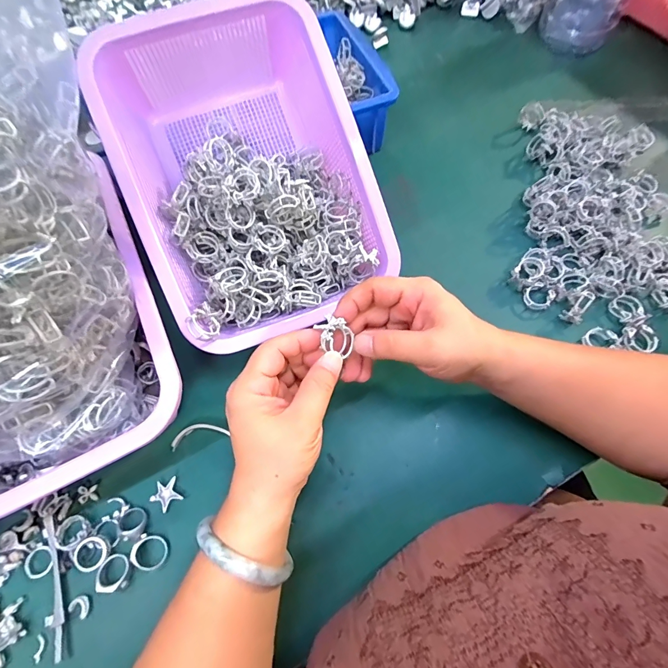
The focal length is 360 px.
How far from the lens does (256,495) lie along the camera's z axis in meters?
0.22

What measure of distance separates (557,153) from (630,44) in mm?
275

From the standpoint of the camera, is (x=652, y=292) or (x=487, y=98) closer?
(x=652, y=292)

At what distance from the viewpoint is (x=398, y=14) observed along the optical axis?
540mm

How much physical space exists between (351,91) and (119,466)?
0.44 meters

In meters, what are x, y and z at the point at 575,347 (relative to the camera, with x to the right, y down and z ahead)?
(0.183, 0.010, 0.275)

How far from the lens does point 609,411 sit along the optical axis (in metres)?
0.26

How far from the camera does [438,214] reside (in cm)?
40.9

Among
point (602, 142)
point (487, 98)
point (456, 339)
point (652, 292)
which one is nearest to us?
point (456, 339)

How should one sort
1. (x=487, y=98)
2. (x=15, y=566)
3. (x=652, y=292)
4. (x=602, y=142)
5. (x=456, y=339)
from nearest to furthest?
(x=456, y=339) < (x=15, y=566) < (x=652, y=292) < (x=602, y=142) < (x=487, y=98)

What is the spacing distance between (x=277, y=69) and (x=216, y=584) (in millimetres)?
423

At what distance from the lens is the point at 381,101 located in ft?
1.27

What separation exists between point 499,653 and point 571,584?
0.05m

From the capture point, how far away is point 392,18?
542 millimetres

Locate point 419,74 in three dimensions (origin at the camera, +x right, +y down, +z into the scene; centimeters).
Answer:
(11.8, -36.0, 50.4)

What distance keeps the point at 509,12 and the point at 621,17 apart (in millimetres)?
149

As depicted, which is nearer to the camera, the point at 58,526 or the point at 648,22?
the point at 58,526

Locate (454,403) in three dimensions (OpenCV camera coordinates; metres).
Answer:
(0.106, 0.062, 0.320)

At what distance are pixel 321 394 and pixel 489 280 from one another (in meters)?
0.23

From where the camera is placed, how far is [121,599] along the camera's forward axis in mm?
266

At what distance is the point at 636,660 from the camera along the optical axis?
145 millimetres

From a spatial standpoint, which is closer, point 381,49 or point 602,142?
point 602,142

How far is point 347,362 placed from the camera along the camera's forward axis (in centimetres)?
27.5
